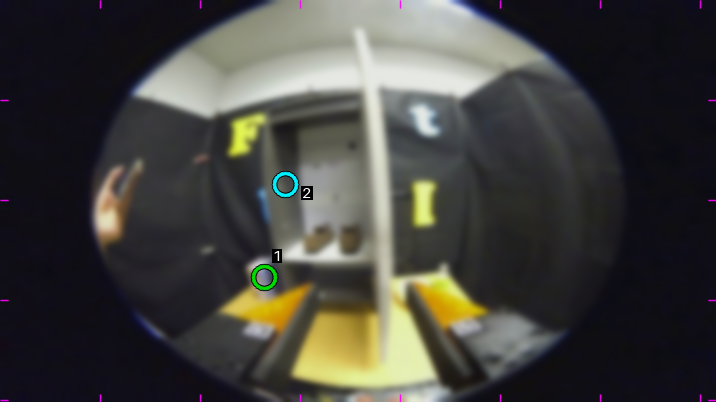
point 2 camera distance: 66.5 centimetres
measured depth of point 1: 62.4 centimetres
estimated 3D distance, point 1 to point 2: 44.6 centimetres
